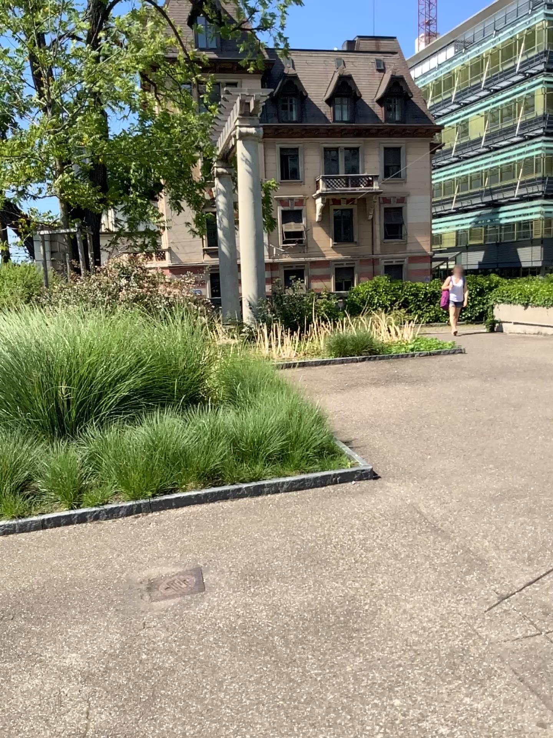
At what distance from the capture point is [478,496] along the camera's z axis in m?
3.80

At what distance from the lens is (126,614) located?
2771 millimetres

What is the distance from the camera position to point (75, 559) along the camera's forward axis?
3.35 m

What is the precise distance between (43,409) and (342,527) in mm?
2506

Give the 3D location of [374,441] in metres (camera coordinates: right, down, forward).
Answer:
(0.81, 0.66, 5.00)

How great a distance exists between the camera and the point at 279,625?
2.58m

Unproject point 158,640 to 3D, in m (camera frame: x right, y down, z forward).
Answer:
(-0.49, 1.16, 2.54)

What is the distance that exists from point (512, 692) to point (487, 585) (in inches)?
28.4

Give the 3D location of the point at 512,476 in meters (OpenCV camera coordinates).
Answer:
(1.58, 0.76, 4.06)

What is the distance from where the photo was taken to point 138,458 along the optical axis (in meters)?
4.16

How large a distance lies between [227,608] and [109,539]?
3.71 ft

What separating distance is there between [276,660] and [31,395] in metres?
2.94

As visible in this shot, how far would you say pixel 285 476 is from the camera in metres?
4.28

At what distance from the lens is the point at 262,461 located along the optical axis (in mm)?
4469

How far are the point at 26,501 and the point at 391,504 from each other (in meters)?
2.39

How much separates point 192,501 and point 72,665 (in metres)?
1.73

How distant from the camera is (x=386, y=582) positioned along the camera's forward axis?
286cm

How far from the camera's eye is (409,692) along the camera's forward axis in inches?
83.1
